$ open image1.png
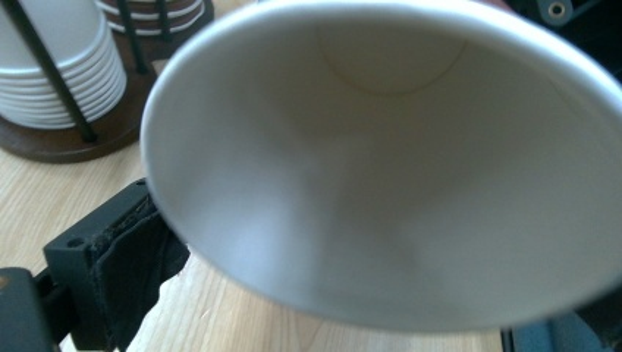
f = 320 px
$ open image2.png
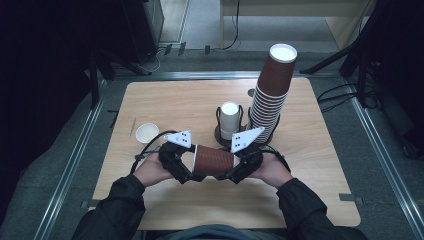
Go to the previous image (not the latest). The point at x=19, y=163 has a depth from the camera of 7.5 inches.
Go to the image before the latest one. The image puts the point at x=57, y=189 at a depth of 7.4 inches.
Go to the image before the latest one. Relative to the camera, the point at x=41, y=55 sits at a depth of 5.4 inches.
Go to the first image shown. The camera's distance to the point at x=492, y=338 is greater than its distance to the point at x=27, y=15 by 3.1 inches.
